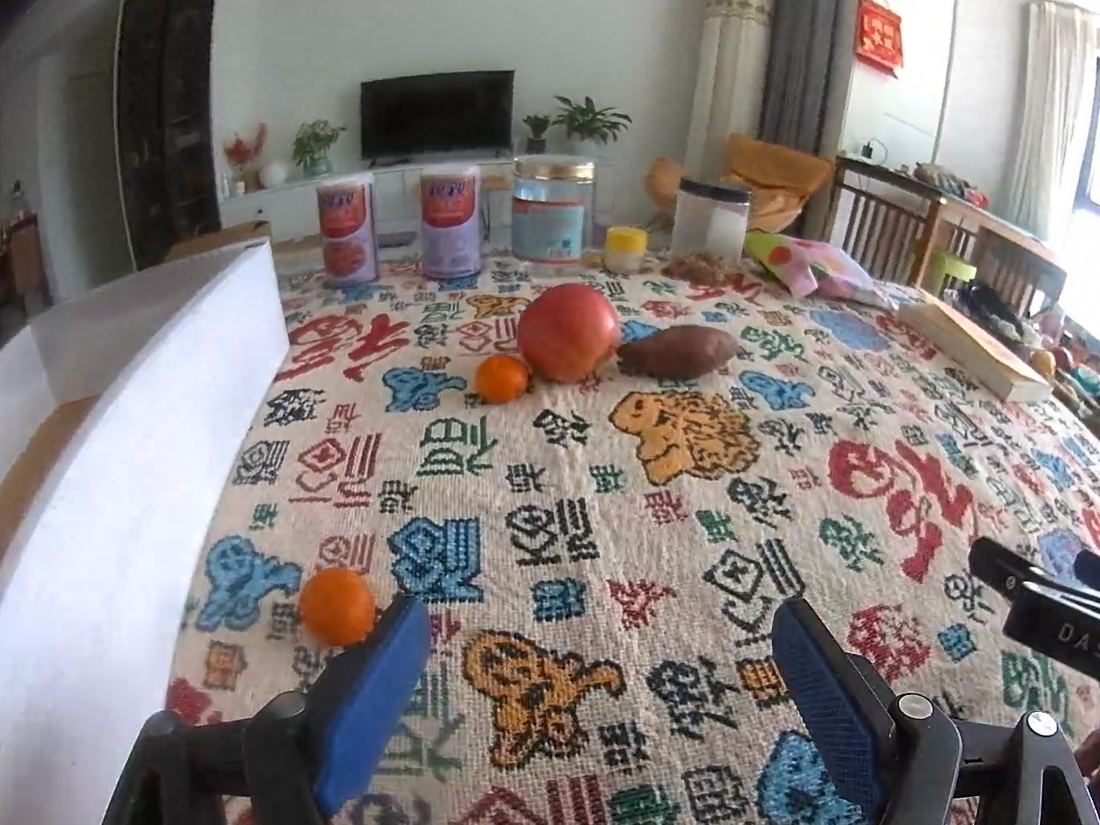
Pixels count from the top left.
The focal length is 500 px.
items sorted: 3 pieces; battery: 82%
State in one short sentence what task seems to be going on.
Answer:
A gripper seems to be reaching to pick up a small orange fruit.
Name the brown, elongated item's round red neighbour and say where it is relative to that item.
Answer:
Round red fruit, to its left
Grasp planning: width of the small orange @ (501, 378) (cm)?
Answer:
3.7 centimetres
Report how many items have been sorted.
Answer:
3 pieces
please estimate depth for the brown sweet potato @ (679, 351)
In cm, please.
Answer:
33.5 centimetres
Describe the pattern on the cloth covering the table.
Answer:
Colourful Chinese characters and animal figures
